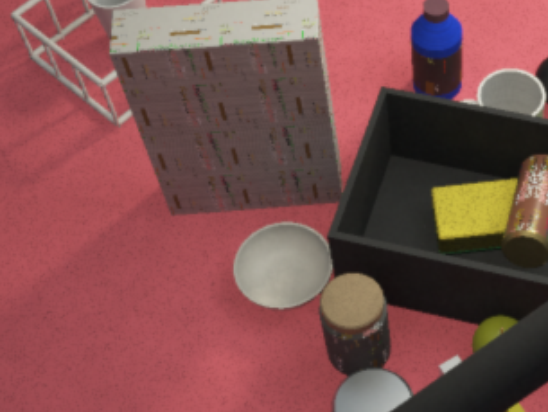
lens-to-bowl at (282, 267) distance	1.29 meters.
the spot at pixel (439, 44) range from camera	1.31 meters.
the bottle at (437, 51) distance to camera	1.31 meters.
